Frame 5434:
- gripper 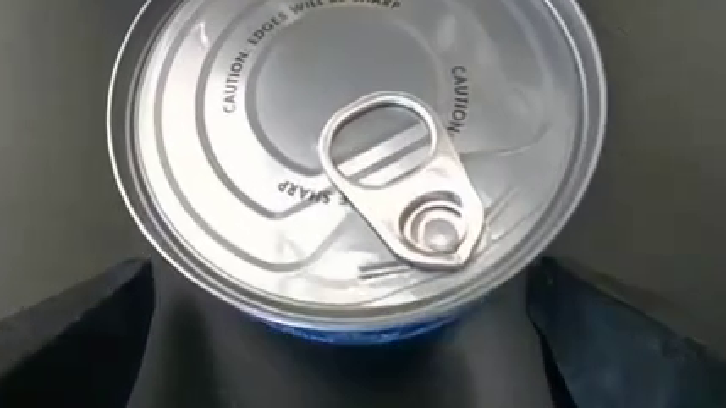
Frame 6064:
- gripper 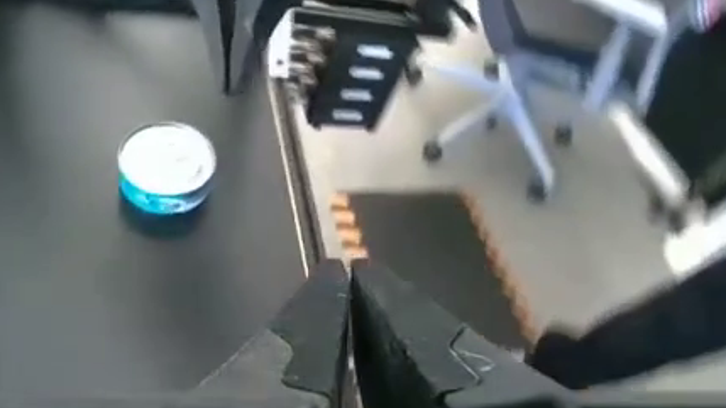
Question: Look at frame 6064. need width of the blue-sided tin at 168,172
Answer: ~8.3 centimeters

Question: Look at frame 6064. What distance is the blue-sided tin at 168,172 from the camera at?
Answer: ~48.2 centimeters

